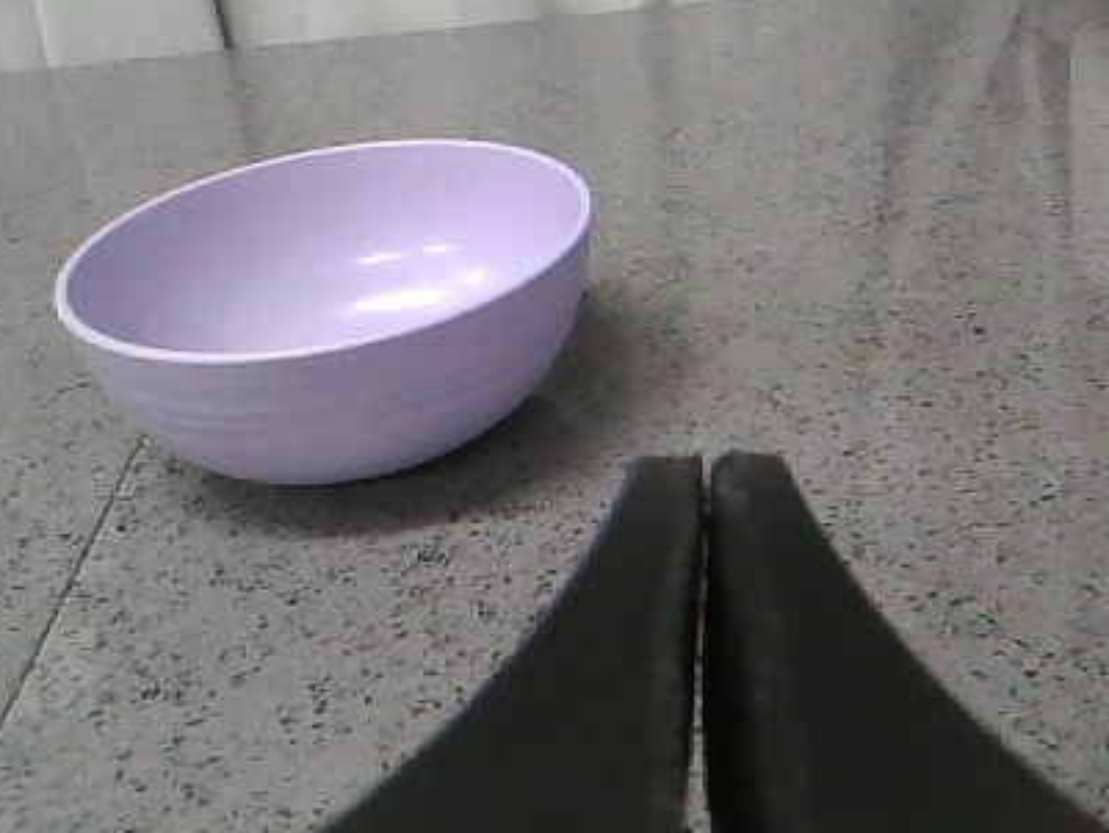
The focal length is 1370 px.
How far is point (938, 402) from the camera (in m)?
0.37
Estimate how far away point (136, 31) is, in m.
0.76
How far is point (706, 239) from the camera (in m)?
0.48
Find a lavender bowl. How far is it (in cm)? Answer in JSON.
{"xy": [319, 314], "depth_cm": 40.3}
